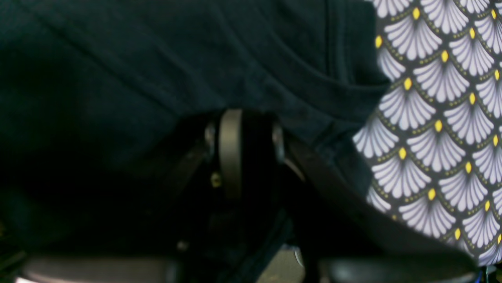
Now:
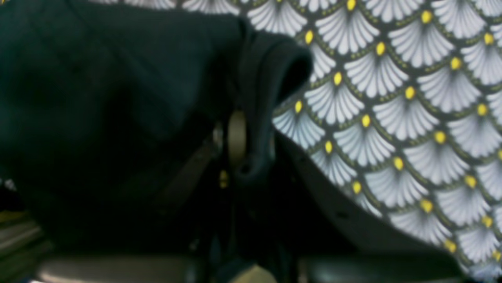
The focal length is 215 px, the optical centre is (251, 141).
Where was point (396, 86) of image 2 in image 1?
[396, 78]
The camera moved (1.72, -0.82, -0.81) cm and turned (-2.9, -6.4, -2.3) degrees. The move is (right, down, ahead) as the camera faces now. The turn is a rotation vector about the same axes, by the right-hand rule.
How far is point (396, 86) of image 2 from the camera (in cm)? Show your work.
Match in image 1: (396, 78)
Lens distortion: small
Without the rotation = (396, 78) rotated by (2.9, 6.4, 2.3) degrees = (440, 67)
Parallax in x = 440 − 396 = 44 px
Pixels from centre = 440 − 251 = 189 px
Depth = (focal length × move right − pixels from centre × move ahead) / parallax = (215 × 1.72 − 189 × (-0.81)) / 44 = (369.8 − (-153.09)) / 44 = 522.89 / 44 = 11.9 cm
